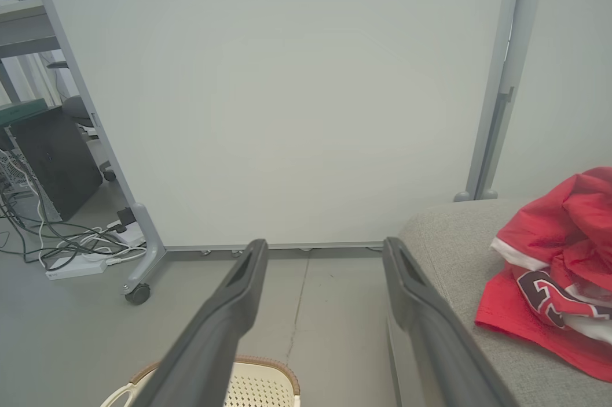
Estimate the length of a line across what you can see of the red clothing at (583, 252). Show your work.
Actual size ≈ 17.4 cm
Edges: (583, 172), (583, 371)
Size in the image = 371 - 172 = 199 px
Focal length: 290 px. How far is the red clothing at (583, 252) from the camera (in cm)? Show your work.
Distance = focal length × actual size / size in the image = 290 × 17.4 / 199 = 25.4 cm
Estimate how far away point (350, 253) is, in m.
0.91
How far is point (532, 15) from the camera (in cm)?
56.5
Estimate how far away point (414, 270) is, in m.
0.09
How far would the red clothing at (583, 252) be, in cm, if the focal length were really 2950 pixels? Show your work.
Distance = focal length × actual size / size in the image = 2950 × 17.4 / 199 = 257.9 cm
